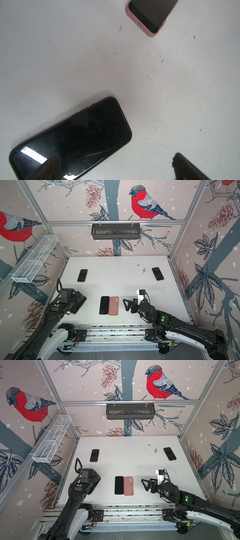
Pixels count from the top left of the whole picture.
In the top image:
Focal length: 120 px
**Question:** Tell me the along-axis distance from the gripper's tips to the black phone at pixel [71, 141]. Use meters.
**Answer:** 0.052 m

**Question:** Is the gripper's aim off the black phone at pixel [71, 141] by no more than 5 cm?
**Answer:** nope

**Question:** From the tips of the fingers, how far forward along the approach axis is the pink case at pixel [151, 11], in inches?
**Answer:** 7.8 in

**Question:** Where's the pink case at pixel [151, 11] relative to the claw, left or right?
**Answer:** right

